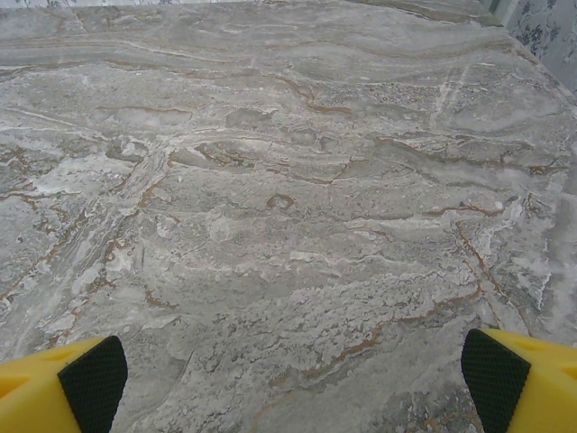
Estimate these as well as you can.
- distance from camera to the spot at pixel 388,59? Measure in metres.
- approx. 0.292 metres
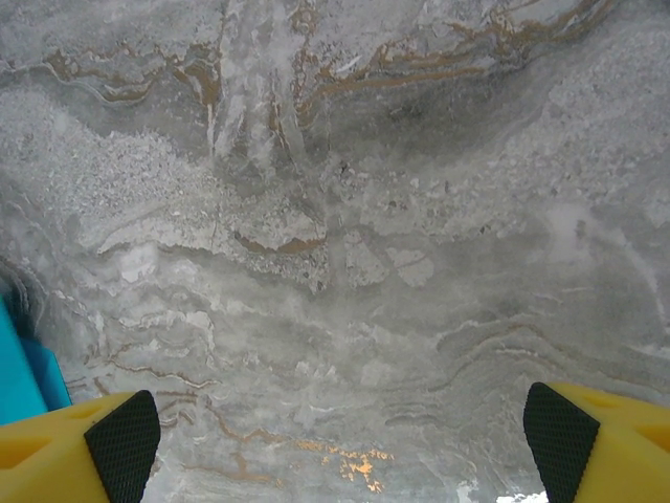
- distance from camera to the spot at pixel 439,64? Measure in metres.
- approx. 0.135 metres
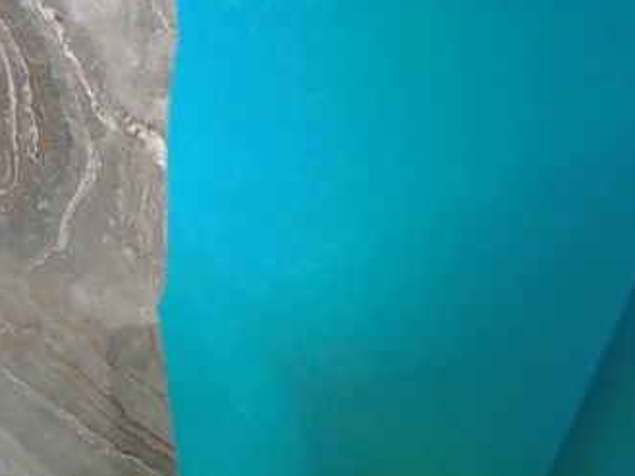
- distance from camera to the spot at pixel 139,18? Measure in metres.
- approx. 0.091 metres
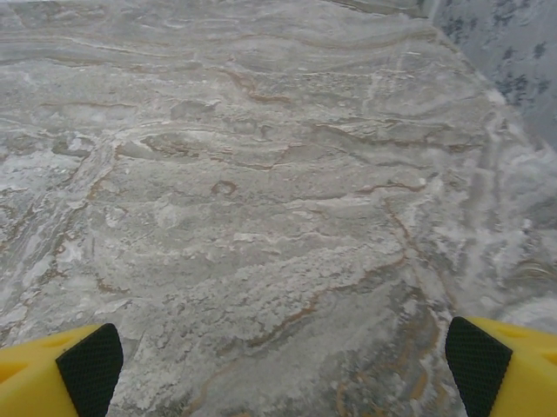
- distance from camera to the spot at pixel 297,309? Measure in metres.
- approx. 0.163 metres
